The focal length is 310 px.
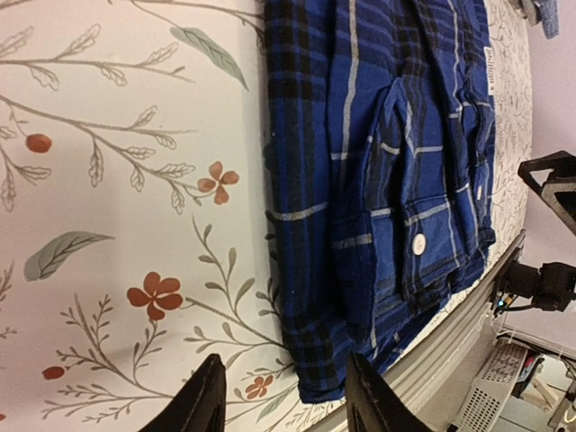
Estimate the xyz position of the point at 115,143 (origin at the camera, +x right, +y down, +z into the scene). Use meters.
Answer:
(-0.052, -0.021, 0.082)

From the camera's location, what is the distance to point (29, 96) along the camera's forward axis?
0.205 ft

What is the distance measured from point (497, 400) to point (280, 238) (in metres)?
0.77

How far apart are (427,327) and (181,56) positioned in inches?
11.39

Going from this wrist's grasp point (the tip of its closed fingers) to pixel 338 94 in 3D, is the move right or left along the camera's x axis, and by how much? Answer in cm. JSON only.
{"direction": "right", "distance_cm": 2.2}

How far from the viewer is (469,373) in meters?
0.51

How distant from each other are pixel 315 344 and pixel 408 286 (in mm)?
73

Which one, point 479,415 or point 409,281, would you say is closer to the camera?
point 409,281

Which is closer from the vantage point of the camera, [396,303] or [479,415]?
[396,303]

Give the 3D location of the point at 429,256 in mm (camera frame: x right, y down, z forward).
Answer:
(94, 29, 183)

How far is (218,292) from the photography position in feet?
0.38

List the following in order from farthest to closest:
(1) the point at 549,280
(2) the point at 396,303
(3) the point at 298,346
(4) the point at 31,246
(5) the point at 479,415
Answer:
(5) the point at 479,415 > (1) the point at 549,280 > (2) the point at 396,303 > (3) the point at 298,346 > (4) the point at 31,246

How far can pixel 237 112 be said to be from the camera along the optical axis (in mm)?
106

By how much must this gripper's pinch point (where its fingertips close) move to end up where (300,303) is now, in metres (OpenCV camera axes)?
(0.006, -0.013, 0.032)

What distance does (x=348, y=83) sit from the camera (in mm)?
119

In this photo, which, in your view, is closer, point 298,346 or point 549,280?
point 298,346

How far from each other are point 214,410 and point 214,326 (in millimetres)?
41

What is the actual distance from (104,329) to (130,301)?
0.01 m

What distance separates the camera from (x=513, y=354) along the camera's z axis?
1.988 feet

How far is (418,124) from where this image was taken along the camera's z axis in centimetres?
15.6

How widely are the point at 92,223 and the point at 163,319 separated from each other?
43 millimetres

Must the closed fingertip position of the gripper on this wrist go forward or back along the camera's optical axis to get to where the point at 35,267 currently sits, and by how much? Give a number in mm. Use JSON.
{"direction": "back", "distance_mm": 22}

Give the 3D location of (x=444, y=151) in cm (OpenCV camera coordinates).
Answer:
(10.5, -4.0, 18.2)

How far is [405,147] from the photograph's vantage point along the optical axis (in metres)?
0.15

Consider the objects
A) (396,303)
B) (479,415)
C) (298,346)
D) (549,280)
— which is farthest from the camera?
(479,415)

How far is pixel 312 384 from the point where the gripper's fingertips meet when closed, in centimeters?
4.9

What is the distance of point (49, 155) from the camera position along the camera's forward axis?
0.07 meters
